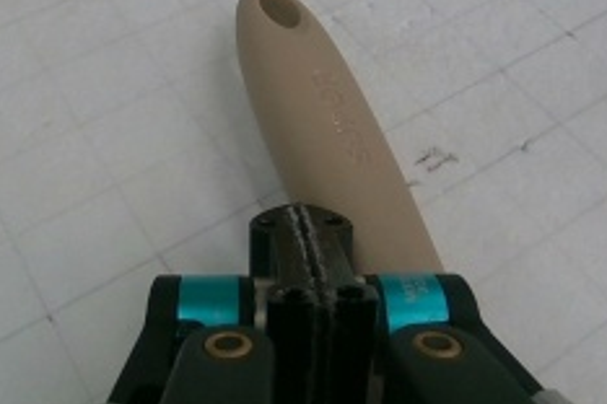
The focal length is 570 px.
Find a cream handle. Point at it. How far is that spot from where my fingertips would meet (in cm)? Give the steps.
Where the fingertips would meet: at (283, 267), depth: about 11.2 cm
Cream handle: at (335, 164), depth: about 9.8 cm
Forward = object depth - fingertip depth = 9.8 - 11.2 = -1.4 cm
Right of the fingertips: about 0.8 cm
Down from the fingertips: about -1.9 cm
Distance = sqrt(forward^2 + right^2 + down^2) = sqrt((-1.4)^2 + 0.8^2 + (-1.9)^2) = 2.5 cm
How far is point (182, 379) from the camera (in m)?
0.06
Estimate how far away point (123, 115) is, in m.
0.13
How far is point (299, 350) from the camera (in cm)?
7.2
